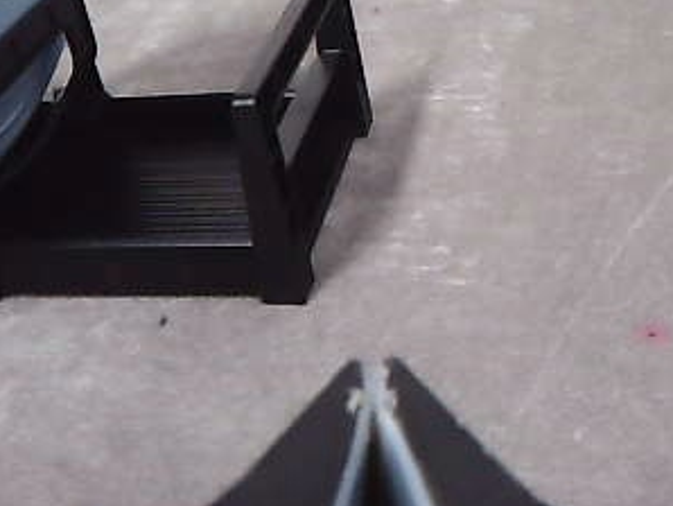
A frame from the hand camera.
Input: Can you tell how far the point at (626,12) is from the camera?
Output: The point at (626,12) lies at roughly 18.2in from the camera.
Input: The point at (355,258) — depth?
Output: The estimated depth of the point at (355,258) from the camera is 14.0in.
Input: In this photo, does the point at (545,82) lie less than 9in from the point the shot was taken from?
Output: No
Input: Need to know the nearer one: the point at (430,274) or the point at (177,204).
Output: In the depth comparison of the point at (430,274) and the point at (177,204), the closer one is the point at (430,274).
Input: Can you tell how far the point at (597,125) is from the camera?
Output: Looking through the camera, the point at (597,125) is about 15.5in away.
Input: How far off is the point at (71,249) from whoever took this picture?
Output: Seen from the camera, the point at (71,249) lies at a depth of 14.1in.
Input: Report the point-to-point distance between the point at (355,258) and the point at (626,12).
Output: The point at (355,258) and the point at (626,12) are 7.9in apart.
